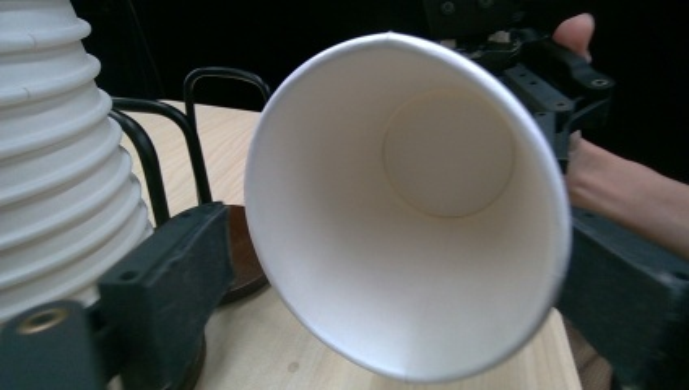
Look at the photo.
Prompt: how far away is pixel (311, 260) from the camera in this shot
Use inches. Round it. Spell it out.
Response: Five inches

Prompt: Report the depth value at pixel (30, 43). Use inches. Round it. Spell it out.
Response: Four inches

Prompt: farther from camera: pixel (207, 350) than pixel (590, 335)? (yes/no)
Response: Yes

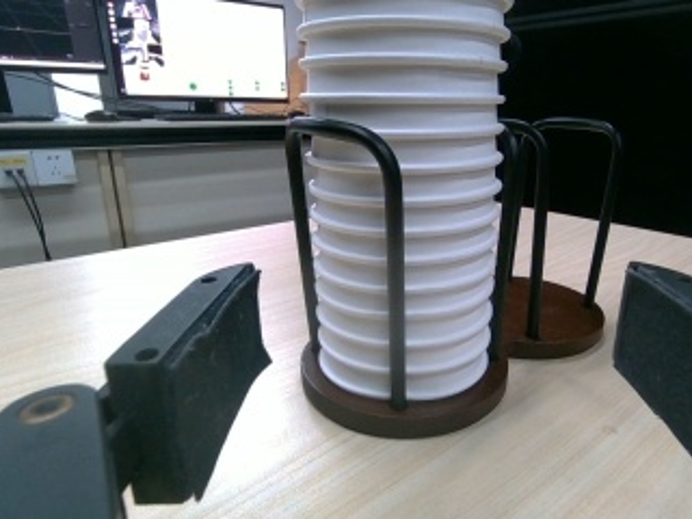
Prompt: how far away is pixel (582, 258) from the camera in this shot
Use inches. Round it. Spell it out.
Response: Seventeen inches

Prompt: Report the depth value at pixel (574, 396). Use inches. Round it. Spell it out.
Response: Nine inches

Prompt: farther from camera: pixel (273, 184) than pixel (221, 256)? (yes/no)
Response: Yes

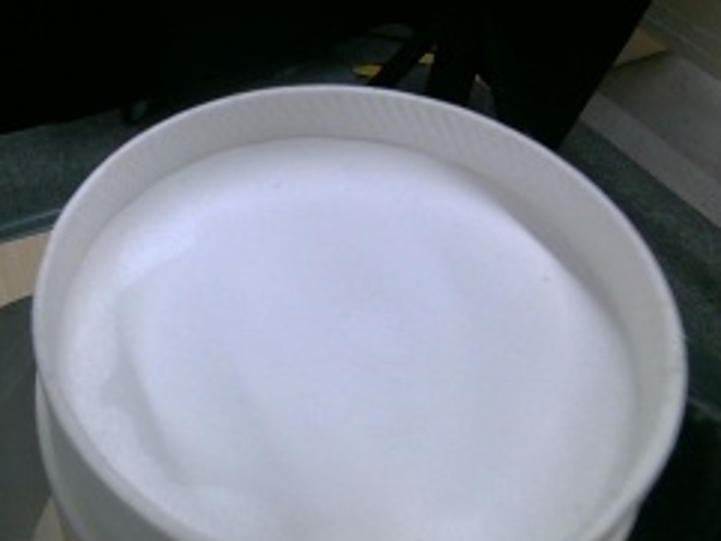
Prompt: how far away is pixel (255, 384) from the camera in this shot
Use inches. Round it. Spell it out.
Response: Three inches

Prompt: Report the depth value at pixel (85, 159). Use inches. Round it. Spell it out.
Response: Fifty-seven inches

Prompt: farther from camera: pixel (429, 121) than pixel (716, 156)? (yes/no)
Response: No

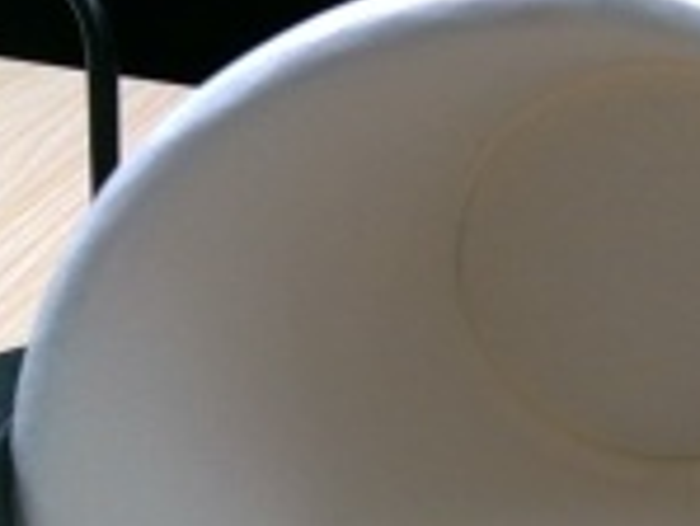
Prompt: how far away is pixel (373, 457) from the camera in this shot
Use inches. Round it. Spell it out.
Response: Four inches

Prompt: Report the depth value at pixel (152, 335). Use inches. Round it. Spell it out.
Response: Three inches

